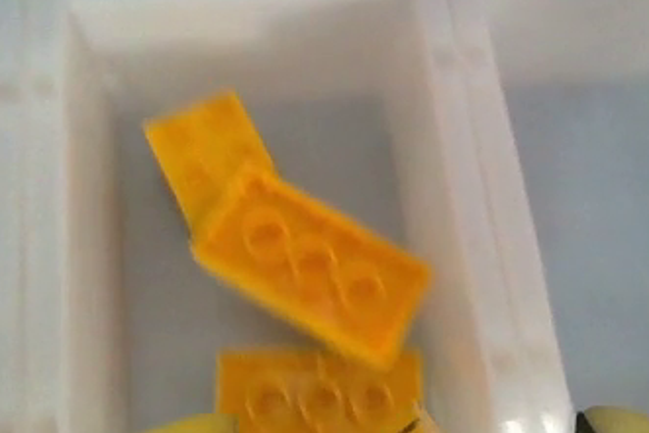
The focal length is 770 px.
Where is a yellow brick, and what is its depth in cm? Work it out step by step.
Location: (285, 249)
Edges: (216, 210), (409, 323)
Size in pixels = √((409 - 216)² + (323 - 210)²) = 224 px
True size ≈ 6.5 cm
Distance from the camera = focal length · true size / size in pixels = 770 · 6.5 / 224 = 22.3 cm
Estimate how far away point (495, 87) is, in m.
0.228
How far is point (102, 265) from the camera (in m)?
0.233
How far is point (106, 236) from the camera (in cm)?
24.5
